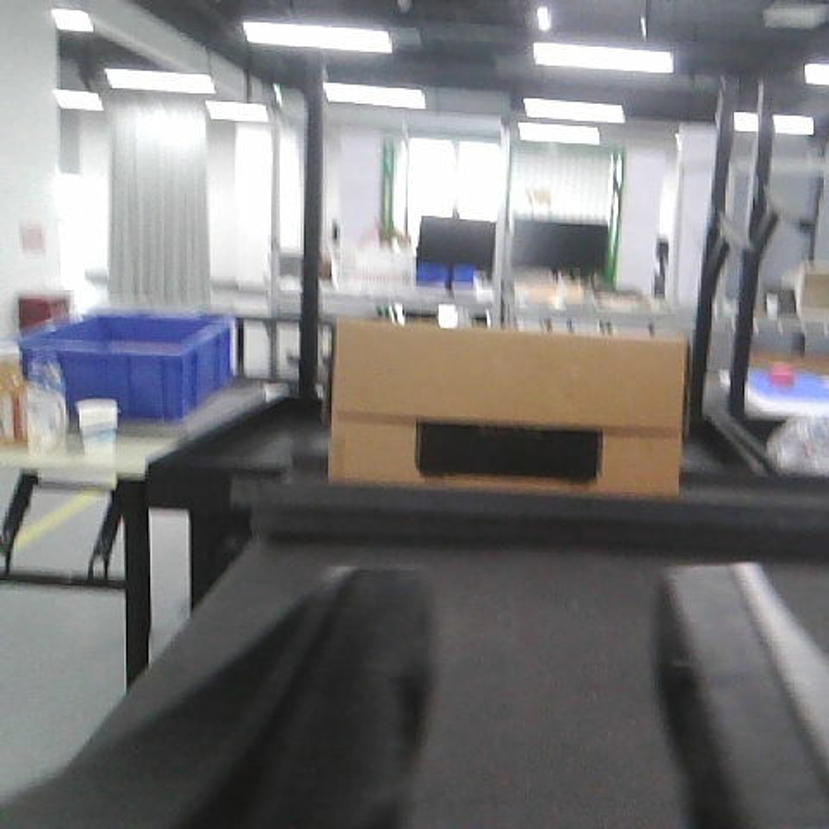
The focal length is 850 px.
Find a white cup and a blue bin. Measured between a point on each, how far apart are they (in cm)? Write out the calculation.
White cup: at (97, 415), depth ≈ 155.5 cm
Blue bin: at (159, 363), depth ≈ 166.1 cm
Difference in the image plane ≈ 11.5 cm
Depth difference = 166.1 - 155.5 = 10.6 cm
Straight-line distance = √(difference in the image plane² + depth difference²) = √(11.5² + 10.6²) = 15.6 cm
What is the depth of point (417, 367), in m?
1.09
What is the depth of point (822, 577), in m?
1.07
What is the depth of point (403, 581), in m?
0.10
